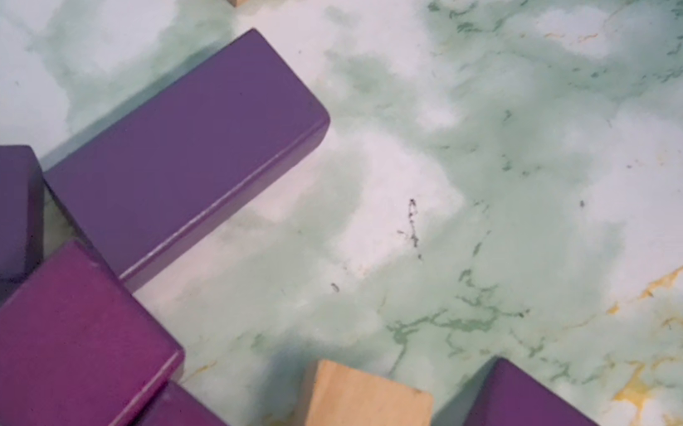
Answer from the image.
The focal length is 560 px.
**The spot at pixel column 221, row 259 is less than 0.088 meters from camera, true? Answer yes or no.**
No.

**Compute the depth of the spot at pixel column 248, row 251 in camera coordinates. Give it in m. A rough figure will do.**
Estimated at 0.13 meters.

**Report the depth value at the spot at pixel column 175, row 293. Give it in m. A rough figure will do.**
Depth: 0.12 meters.

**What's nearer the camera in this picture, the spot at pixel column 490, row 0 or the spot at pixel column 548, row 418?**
The spot at pixel column 548, row 418.

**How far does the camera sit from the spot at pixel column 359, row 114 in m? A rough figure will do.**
The camera is 0.16 meters from the spot at pixel column 359, row 114.

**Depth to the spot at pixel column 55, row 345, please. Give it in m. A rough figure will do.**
Close to 0.09 meters.

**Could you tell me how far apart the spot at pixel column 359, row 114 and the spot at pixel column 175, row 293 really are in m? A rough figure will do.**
Roughly 0.07 meters.

